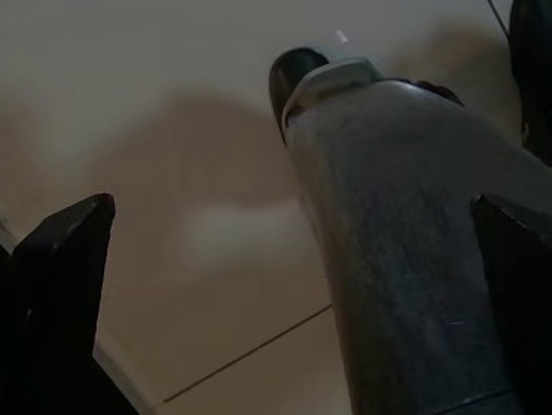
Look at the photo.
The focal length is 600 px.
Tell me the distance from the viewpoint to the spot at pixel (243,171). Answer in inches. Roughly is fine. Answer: 23
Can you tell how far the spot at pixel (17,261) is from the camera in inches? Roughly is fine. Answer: 3
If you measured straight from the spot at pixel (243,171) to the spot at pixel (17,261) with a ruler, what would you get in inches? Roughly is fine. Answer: 20
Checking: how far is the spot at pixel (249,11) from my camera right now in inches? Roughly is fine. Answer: 21
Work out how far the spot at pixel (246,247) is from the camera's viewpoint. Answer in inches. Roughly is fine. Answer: 24
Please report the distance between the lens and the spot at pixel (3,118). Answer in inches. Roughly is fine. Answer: 21
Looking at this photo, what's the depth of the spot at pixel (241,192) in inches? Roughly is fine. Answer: 23
